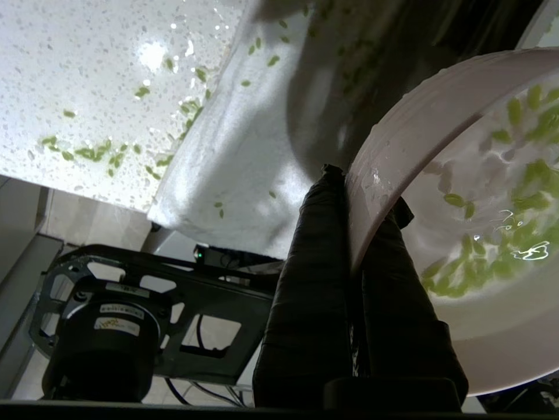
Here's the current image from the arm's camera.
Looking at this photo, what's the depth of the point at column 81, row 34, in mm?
307 mm
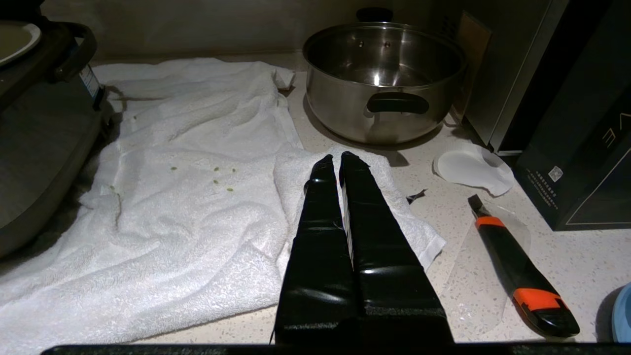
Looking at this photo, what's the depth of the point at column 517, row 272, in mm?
335 mm
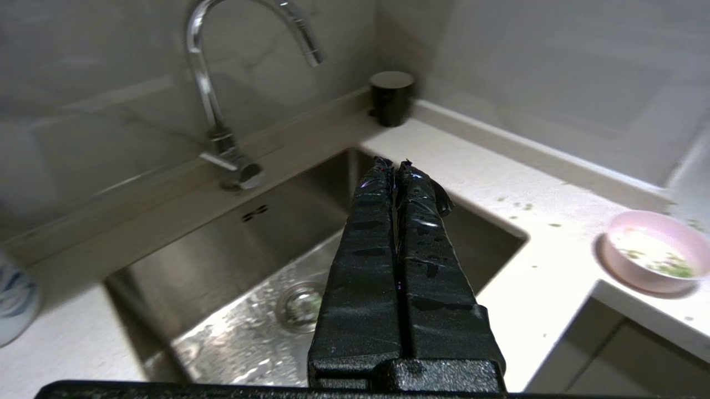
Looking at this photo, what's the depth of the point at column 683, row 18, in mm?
451 mm
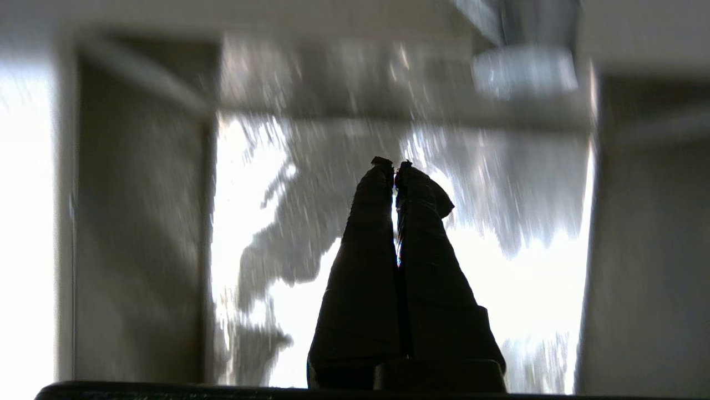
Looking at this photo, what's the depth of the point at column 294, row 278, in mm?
460 mm
